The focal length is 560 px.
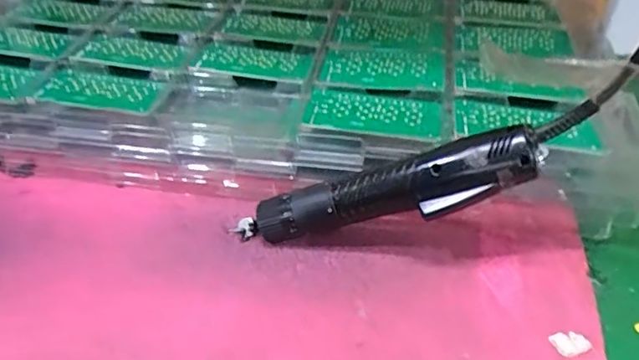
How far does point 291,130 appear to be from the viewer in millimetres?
430

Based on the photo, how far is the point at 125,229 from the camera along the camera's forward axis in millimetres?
449

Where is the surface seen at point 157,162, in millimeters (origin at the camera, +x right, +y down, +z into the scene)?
(-133, -14, 461)

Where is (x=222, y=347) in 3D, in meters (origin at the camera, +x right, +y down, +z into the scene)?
(-0.062, 0.107, 0.358)

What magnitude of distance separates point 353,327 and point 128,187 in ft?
0.761

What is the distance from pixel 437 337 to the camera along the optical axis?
1.162 ft

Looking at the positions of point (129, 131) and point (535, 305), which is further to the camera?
point (129, 131)

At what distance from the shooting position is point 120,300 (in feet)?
1.291

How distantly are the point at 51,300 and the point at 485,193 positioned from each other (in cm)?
30.9

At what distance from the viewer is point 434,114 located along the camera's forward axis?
448 mm

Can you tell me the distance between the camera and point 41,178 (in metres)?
0.486

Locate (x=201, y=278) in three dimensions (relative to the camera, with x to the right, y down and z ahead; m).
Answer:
(-0.085, 0.071, 0.404)

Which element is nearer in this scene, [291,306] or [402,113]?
[291,306]

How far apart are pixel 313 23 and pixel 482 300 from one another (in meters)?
0.336

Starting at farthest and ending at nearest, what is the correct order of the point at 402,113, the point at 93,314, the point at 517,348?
the point at 402,113 > the point at 93,314 > the point at 517,348

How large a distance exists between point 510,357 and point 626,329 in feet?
0.280

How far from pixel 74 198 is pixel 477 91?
350 mm

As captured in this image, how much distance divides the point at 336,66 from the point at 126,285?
0.829 ft

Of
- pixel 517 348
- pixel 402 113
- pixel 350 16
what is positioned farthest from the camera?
pixel 350 16

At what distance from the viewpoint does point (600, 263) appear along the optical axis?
40.3 centimetres

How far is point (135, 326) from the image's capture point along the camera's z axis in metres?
0.376

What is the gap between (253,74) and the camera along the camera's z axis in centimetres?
49.8

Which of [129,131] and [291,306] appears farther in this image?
[129,131]
